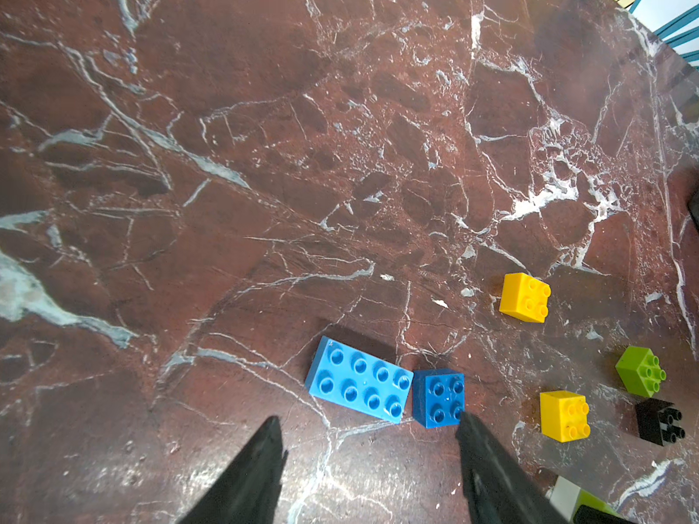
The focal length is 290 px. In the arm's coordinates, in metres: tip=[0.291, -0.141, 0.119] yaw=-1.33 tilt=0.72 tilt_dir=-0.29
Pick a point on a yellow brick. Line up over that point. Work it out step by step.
Yellow brick: at (565, 410)
Where the gripper would land: (308, 369)
Offset right in the picture ≈ 0.210 m
Offset up in the picture ≈ -0.046 m
Picture right, in the arm's axes = (cos(yaw), sin(yaw)) = (cos(-1.33), sin(-1.33)) = (0.238, -0.971)
Picture up, in the arm's axes = (-sin(yaw), cos(yaw)) = (0.971, 0.238)
Move = offset right × picture right + offset up × picture up = 0.210 × (0.238, -0.971) + (-0.046) × (0.971, 0.238) = (0.005, -0.215) m
New position = tip + move = (0.291, -0.141) + (0.005, -0.215) = (0.296, -0.356) m
Distance to move = √(0.005² + (-0.215)²) = 0.215 m
Lined up before the move (within 0.02 m)? 0.215 ≥ 0.02, so no
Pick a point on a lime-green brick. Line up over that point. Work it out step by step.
Lime-green brick: at (638, 366)
Where the gripper would land: (308, 369)
Offset right in the picture ≈ 0.318 m
Offset up in the picture ≈ -0.021 m
Picture right, in the arm's axes = (cos(yaw), sin(yaw)) = (cos(-1.33), sin(-1.33)) = (0.238, -0.971)
Picture up, in the arm's axes = (-sin(yaw), cos(yaw)) = (0.971, 0.238)
Move = offset right × picture right + offset up × picture up = 0.318 × (0.238, -0.971) + (-0.021) × (0.971, 0.238) = (0.055, -0.314) m
New position = tip + move = (0.291, -0.141) + (0.055, -0.314) = (0.346, -0.455) m
Distance to move = √(0.055² + (-0.314)²) = 0.319 m
Lined up before the move (within 0.02 m)? 0.319 ≥ 0.02, so no
